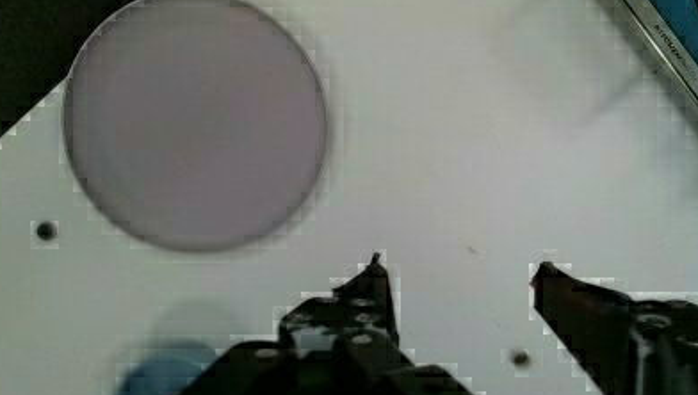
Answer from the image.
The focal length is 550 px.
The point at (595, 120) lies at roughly 517 millimeters from the camera.
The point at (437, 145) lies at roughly 523 millimeters from the camera.
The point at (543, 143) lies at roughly 518 millimeters from the camera.
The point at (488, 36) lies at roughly 522 millimeters from the camera.
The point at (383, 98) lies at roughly 527 millimeters from the camera.
